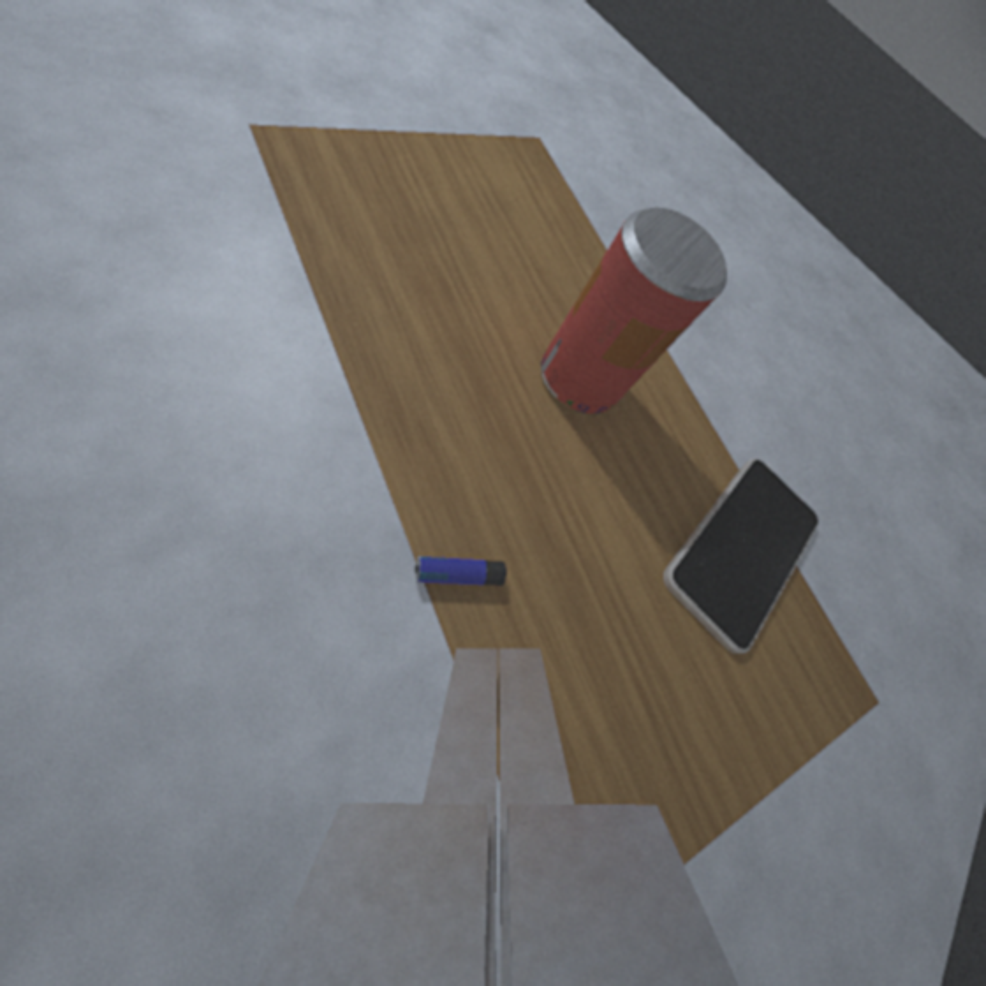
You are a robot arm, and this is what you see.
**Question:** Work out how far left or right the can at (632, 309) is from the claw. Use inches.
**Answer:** Looks like 2.9 in to the right.

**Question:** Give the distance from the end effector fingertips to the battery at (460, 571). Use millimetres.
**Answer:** The fingertips are 130 mm from the battery at (460, 571).

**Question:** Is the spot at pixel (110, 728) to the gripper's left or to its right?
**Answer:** Left!

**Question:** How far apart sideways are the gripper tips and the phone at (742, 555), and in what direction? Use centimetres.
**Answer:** From here, 17.1 cm to the right.

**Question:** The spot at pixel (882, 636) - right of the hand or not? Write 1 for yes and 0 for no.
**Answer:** 1

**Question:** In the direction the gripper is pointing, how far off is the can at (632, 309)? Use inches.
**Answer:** 5.5 in in the pointing direction.

